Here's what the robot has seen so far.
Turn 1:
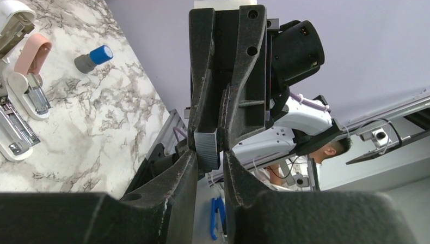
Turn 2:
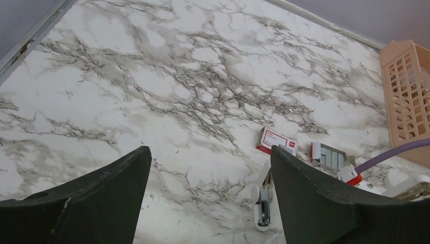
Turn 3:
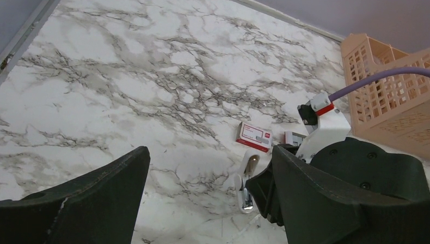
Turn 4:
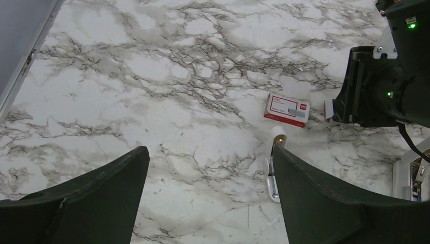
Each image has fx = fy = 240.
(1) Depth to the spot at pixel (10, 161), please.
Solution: Approximately 348 mm.
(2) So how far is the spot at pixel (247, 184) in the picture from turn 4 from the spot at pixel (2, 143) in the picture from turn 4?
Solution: The distance is about 370 mm.
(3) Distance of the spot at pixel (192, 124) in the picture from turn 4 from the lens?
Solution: About 378 mm.
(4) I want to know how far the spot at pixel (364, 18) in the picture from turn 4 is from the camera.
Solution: Somewhere near 468 mm.
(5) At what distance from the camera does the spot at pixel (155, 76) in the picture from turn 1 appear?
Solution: The spot at pixel (155, 76) in the picture from turn 1 sits about 751 mm away.
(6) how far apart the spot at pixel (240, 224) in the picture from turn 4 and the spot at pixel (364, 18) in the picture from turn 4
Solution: It's about 467 mm.
